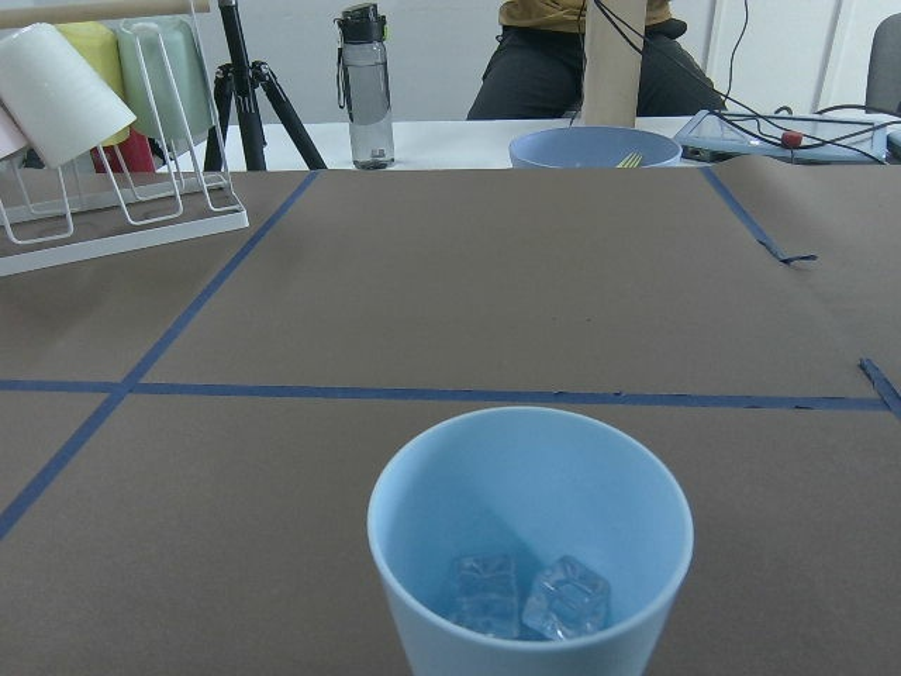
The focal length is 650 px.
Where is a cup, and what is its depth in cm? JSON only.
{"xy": [58, 99], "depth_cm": 46.1}
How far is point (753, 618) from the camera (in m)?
0.226
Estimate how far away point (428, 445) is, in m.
0.182
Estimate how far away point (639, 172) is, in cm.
65.3
